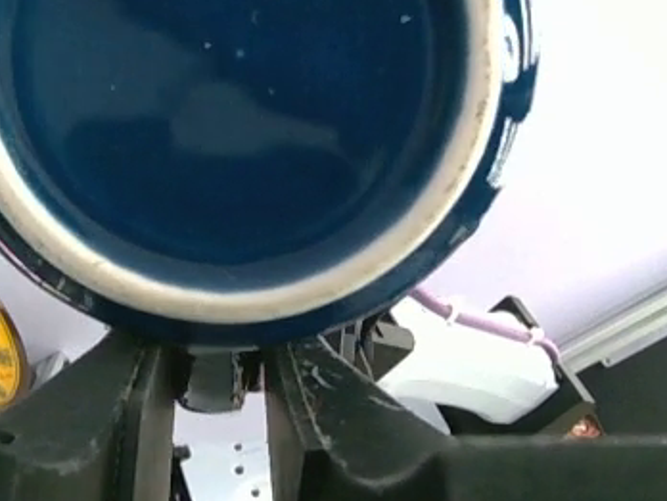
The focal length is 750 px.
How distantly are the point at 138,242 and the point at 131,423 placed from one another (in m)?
0.028

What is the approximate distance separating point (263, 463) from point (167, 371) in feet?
1.388

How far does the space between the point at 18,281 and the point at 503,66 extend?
2.422ft

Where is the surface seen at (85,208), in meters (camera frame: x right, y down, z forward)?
(-0.034, -0.006, 0.098)

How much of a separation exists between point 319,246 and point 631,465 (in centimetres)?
6.8

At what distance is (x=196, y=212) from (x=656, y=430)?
0.999 metres

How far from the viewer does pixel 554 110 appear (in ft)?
2.616

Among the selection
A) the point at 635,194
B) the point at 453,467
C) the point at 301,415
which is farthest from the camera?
the point at 635,194

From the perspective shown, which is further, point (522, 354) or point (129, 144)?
point (522, 354)

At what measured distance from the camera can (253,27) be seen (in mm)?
95

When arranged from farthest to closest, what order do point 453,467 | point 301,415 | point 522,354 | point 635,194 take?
point 635,194, point 522,354, point 301,415, point 453,467

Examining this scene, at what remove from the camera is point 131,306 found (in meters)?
0.098

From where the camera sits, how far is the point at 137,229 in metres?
0.100

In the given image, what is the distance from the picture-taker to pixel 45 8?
91 millimetres

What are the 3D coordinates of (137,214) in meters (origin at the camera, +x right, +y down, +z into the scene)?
(-0.027, -0.005, 0.099)

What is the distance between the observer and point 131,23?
0.305 ft

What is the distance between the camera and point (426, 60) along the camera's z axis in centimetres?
9.8

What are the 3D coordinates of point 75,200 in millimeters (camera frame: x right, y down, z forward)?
(-35, -7, 98)

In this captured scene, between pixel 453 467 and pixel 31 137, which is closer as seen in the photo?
pixel 453 467

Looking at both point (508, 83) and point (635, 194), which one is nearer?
point (508, 83)

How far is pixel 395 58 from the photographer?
9.8cm

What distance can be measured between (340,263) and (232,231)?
1.5 cm

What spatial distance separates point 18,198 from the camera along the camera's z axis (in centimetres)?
9.1
